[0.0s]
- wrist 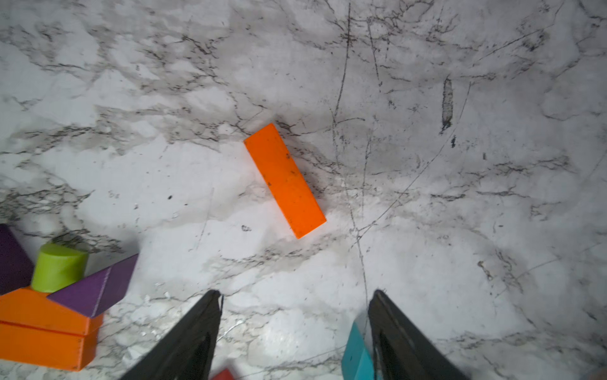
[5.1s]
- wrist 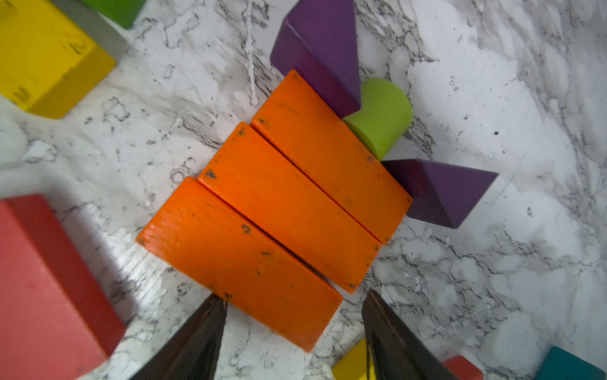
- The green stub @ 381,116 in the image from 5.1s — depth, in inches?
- 4.0 in
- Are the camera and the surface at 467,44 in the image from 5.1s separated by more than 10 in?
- No
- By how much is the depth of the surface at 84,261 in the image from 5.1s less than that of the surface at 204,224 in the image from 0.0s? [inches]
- 4.2 in
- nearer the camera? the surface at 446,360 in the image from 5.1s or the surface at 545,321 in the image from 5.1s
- The surface at 446,360 in the image from 5.1s
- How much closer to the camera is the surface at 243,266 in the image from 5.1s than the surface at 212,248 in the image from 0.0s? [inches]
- 4.0 in
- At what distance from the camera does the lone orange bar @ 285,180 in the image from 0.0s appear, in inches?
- 6.9 in
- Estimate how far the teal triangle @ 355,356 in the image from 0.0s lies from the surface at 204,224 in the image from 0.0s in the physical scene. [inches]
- 6.3 in
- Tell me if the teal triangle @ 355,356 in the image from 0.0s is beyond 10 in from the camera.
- No
